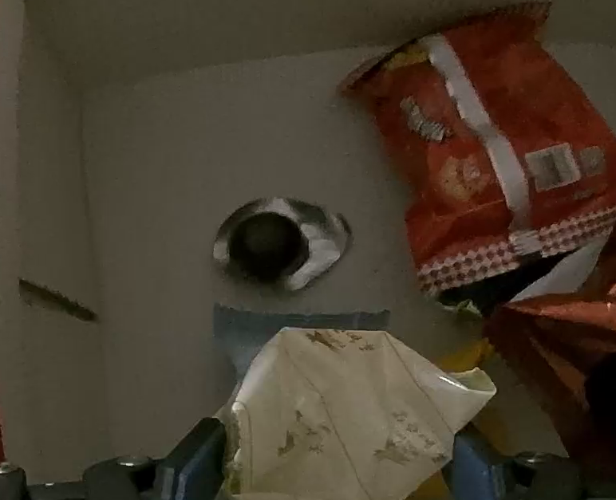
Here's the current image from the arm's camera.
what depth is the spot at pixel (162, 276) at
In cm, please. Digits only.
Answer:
22
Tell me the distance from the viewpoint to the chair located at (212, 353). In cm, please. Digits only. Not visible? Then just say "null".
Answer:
null
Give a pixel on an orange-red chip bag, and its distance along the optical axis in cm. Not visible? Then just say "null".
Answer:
(484, 155), 20 centimeters
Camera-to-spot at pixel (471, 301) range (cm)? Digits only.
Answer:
21
